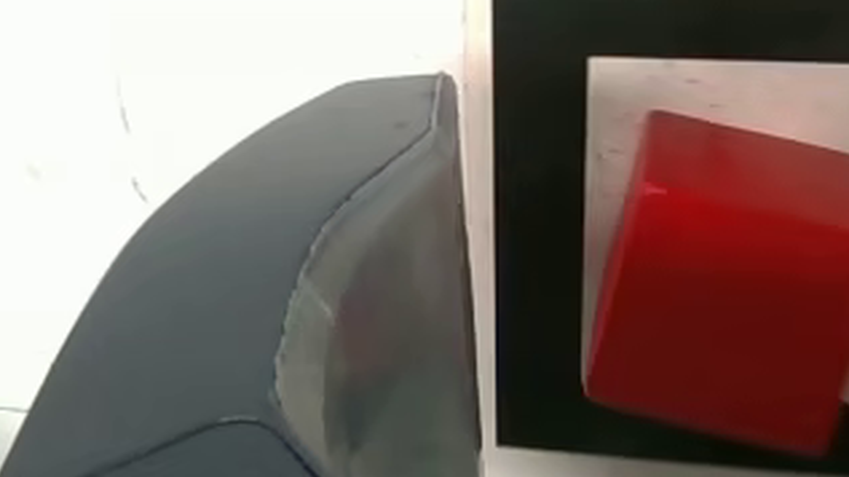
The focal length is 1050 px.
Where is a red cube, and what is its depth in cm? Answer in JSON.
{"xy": [753, 261], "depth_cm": 16.5}
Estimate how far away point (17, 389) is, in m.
0.251
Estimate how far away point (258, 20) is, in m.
0.204
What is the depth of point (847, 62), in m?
0.185
